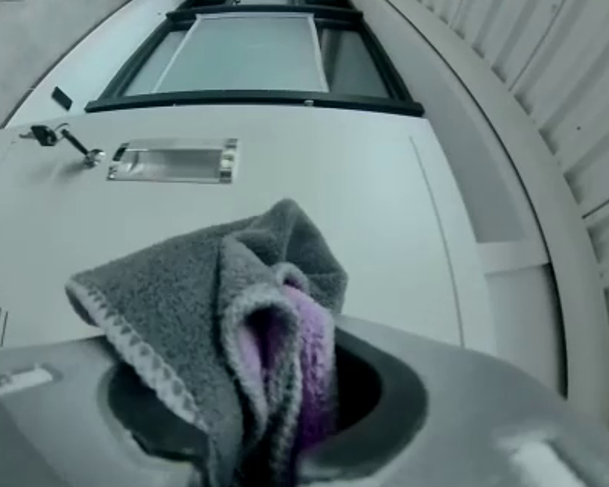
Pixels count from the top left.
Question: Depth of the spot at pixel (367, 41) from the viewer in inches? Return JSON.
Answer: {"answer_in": 66.7}

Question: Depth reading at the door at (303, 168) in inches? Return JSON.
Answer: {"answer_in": 6.3}

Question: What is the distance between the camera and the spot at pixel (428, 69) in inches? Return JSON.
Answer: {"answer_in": 43.7}

